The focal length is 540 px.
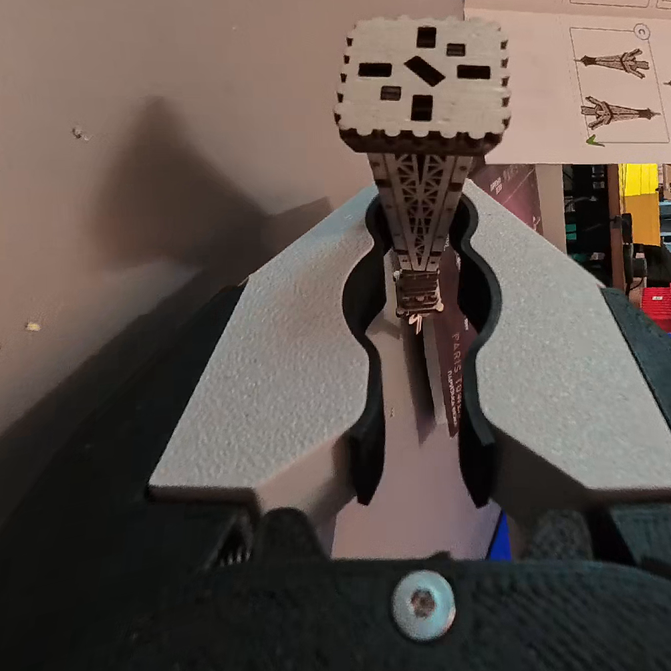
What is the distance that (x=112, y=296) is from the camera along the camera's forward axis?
101 millimetres

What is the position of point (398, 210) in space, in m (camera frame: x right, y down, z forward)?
(0.013, -0.026, 0.107)

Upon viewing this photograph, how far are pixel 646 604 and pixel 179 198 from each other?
9.9 cm

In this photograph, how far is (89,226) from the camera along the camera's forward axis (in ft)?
0.314

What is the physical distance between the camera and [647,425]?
0.068 metres

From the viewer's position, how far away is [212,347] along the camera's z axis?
0.088 metres

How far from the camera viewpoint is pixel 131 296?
0.343 feet

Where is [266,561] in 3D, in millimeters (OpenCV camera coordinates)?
(-6, 21, 60)

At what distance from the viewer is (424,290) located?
0.504 ft

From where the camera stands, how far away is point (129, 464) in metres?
0.075

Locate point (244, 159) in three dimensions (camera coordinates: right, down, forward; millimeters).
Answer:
(-20, -42, 124)

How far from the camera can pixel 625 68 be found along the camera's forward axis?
0.246 m

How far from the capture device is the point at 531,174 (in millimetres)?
311
